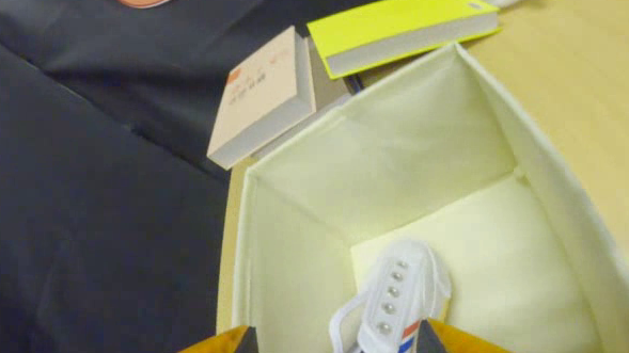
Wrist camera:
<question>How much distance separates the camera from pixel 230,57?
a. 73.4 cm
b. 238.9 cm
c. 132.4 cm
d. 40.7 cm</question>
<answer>a</answer>
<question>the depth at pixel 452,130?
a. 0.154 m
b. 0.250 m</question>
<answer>b</answer>
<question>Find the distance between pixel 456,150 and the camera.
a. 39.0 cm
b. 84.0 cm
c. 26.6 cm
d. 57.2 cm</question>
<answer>c</answer>
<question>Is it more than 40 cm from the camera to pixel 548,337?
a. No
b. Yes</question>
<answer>a</answer>
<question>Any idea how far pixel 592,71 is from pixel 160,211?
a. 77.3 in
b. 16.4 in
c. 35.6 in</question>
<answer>c</answer>
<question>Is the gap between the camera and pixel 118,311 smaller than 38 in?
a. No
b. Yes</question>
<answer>b</answer>
